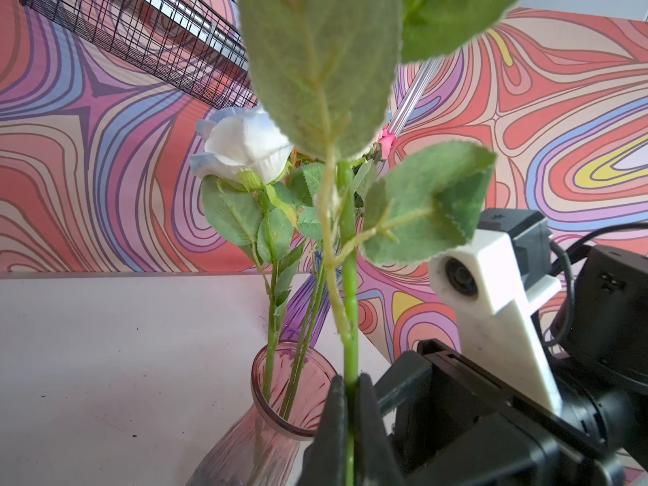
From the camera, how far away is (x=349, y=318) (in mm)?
92

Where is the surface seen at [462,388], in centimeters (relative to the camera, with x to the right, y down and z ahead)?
(7.0, 6.8, 13.1)

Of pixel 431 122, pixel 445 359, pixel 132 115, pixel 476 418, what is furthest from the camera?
pixel 431 122

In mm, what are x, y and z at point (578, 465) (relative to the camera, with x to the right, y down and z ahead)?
(97, 79, 96)

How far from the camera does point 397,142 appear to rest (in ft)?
2.851

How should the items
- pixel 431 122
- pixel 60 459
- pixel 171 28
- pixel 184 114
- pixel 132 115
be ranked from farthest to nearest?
1. pixel 431 122
2. pixel 184 114
3. pixel 132 115
4. pixel 171 28
5. pixel 60 459

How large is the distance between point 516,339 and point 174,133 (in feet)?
1.960

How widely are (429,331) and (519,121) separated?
1.866 feet

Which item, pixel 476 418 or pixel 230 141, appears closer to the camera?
pixel 476 418

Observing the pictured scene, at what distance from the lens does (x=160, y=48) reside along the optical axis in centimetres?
45.3

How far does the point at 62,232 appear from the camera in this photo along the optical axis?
1.650 feet

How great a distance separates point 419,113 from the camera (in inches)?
32.52

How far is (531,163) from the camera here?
622mm

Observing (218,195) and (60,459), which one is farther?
(60,459)

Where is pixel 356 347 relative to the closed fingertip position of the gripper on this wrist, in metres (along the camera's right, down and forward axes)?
(0.004, -0.017, -0.004)

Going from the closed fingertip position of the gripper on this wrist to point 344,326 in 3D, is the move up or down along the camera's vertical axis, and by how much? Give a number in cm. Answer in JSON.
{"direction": "up", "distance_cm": 2.4}

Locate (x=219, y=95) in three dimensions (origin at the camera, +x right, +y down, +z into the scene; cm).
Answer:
(-19.9, -26.8, 54.0)

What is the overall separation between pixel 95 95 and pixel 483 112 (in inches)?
32.89

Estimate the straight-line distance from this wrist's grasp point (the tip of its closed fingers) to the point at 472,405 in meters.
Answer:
0.076

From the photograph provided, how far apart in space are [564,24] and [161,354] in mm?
1076

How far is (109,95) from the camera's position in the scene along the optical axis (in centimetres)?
44.9

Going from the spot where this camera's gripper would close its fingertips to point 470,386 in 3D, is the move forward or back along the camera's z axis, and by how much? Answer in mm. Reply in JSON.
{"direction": "forward", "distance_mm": 35}

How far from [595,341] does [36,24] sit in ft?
2.115

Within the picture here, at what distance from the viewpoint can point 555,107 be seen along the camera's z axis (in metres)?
0.598

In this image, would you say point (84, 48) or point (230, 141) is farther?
point (84, 48)

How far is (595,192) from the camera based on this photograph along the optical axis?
543 mm

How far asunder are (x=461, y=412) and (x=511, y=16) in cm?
94.5
